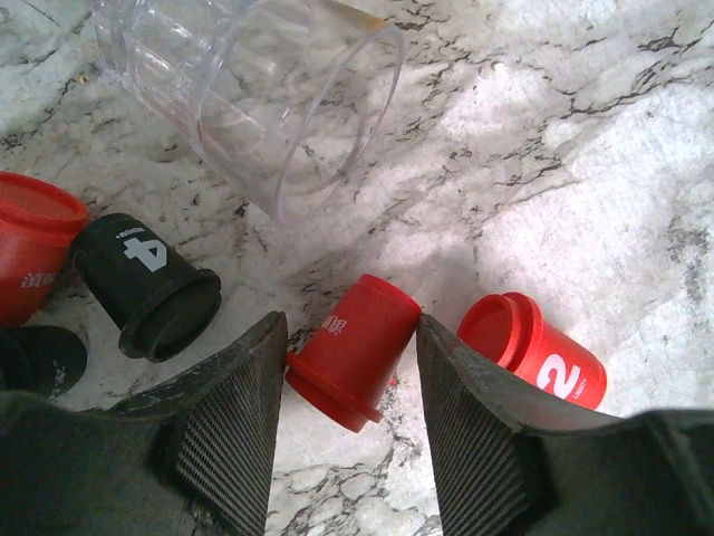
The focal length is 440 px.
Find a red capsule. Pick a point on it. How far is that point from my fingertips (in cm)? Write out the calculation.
Where the fingertips would meet: pixel (338, 322), depth: about 15.0 cm
Red capsule: pixel (355, 355), depth: about 12.9 cm
Forward = object depth - fingertip depth = 12.9 - 15.0 = -2.1 cm
Right of the fingertips: about 0.6 cm
Down from the fingertips: about 0.7 cm
Distance = sqrt(forward^2 + right^2 + down^2) = sqrt((-2.1)^2 + 0.6^2 + 0.7^2) = 2.3 cm
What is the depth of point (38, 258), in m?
0.133
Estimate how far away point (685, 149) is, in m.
0.166
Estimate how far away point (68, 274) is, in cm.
15.6
